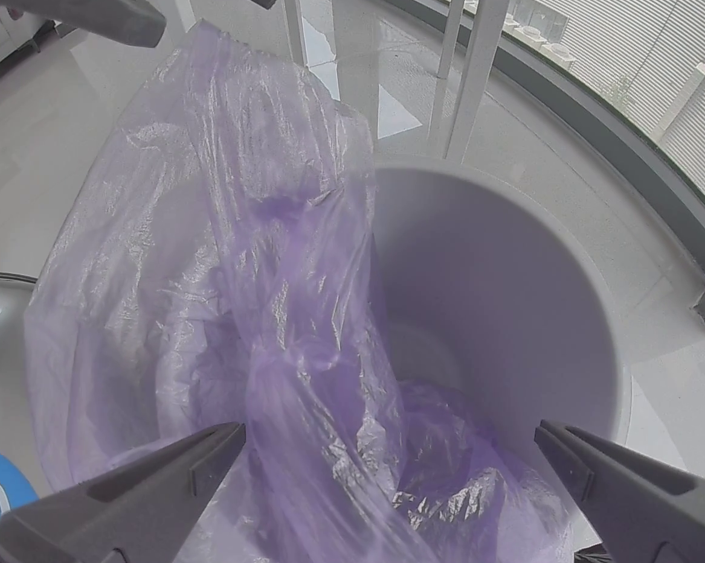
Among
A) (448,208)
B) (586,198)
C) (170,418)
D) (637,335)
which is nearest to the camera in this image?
(170,418)

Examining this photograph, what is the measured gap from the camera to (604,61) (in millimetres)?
416

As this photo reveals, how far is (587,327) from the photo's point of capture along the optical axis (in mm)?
134

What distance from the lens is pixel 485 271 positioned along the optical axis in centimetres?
19.6

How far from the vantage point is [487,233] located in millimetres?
179

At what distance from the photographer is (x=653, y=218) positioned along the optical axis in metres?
0.40

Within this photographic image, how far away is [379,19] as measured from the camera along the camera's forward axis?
733mm

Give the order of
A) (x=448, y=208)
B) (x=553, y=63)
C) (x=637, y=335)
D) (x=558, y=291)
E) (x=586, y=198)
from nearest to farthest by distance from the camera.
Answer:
(x=558, y=291) < (x=448, y=208) < (x=637, y=335) < (x=586, y=198) < (x=553, y=63)

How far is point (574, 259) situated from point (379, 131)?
0.47 meters

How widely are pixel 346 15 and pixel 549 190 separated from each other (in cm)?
79.7

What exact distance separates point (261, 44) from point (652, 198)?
3.284ft

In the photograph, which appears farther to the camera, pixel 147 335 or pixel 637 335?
pixel 637 335

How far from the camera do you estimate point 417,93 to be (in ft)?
1.85

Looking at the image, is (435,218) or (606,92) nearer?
(435,218)

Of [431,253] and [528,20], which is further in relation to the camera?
[528,20]

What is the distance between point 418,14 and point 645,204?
78.0cm

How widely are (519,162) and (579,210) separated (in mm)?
132

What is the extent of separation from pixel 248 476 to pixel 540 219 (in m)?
0.19

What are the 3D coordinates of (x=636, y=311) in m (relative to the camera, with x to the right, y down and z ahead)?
(0.409, 0.047, 0.344)

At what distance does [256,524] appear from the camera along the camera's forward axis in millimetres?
104

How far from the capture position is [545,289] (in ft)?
0.52

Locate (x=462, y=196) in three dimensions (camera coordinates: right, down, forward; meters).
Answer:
(0.065, -0.051, 0.174)

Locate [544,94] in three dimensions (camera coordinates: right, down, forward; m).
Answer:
(0.399, -0.399, 0.521)
